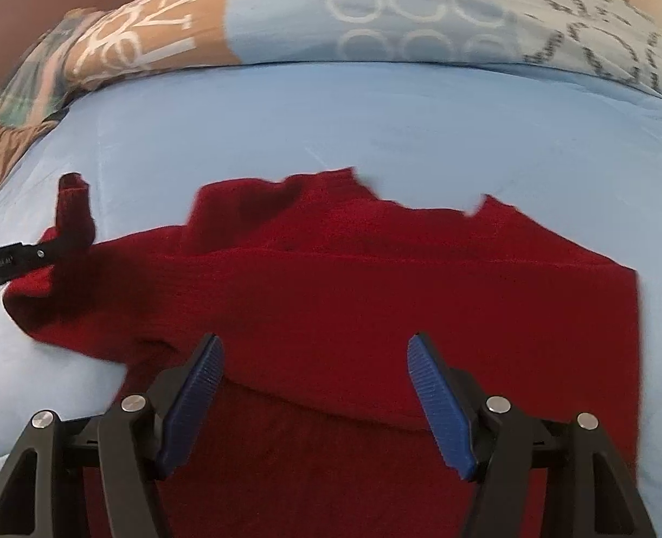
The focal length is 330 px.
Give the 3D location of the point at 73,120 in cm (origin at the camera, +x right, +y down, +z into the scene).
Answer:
(-61.0, -34.9, 56.1)

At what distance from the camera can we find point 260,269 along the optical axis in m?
0.243

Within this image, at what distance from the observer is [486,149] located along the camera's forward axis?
32.0 cm

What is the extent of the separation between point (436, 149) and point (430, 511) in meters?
0.323

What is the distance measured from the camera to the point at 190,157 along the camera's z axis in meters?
0.377

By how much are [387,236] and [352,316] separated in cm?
6.6

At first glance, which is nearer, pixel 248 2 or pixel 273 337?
pixel 273 337

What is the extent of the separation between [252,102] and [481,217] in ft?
1.179

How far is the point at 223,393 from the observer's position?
0.669 feet

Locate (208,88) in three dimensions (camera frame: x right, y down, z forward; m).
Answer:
(-0.210, -0.313, 0.493)

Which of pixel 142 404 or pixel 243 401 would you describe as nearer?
pixel 142 404

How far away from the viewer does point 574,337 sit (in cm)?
18.2

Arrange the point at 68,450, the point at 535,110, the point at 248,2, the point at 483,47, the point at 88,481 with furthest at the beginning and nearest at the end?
the point at 248,2
the point at 483,47
the point at 535,110
the point at 88,481
the point at 68,450

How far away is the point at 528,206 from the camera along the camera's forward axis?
0.896 ft

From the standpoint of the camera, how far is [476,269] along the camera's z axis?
0.722 ft

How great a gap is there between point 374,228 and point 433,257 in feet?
0.163

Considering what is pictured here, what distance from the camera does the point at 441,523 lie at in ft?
0.472

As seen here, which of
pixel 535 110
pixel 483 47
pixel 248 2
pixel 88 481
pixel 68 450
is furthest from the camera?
pixel 248 2

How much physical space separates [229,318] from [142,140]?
0.375m

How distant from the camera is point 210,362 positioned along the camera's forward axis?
0.099m

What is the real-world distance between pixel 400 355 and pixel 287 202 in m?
0.161

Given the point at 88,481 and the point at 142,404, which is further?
the point at 88,481

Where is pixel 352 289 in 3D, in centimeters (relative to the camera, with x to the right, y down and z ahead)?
(1.5, 1.4, 23.0)
